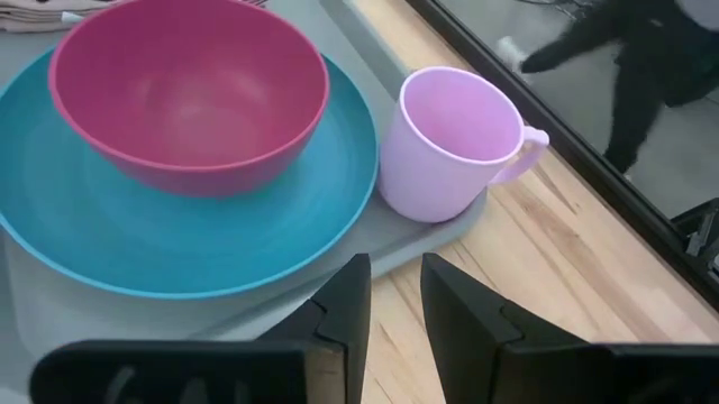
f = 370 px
The estimated depth of the spot at pixel (549, 118) from the camera is 15.3 in.
In the depth comparison of the spot at pixel (603, 57) and the spot at pixel (249, 148), the closer one is the spot at pixel (249, 148).
In camera coordinates, the spot at pixel (273, 103) has a depth of 11.0 in.
A straight line from the spot at pixel (273, 103) to the spot at pixel (210, 79) would be 2.0 in long.
The range from the camera to the spot at pixel (33, 172) is 9.1 in.
